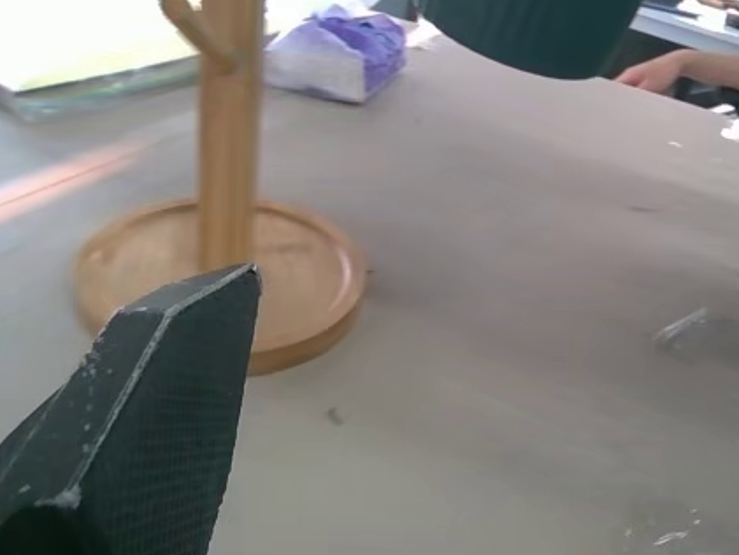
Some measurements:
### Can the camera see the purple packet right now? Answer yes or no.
Yes.

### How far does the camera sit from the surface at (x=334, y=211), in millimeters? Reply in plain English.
Roughly 394mm from the viewpoint.

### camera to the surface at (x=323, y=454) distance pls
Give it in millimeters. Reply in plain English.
Close to 245mm.

